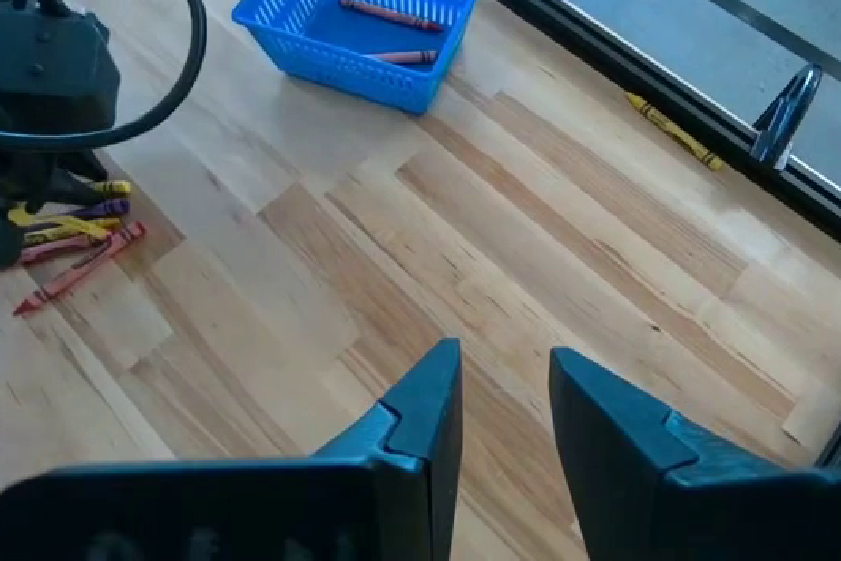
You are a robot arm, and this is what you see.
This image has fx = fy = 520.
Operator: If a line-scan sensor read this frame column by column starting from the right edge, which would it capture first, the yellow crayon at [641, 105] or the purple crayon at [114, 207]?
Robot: the yellow crayon
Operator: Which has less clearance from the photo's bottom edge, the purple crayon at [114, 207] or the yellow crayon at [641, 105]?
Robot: the purple crayon
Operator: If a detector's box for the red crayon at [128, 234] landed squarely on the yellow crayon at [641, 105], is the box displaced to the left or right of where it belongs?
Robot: right
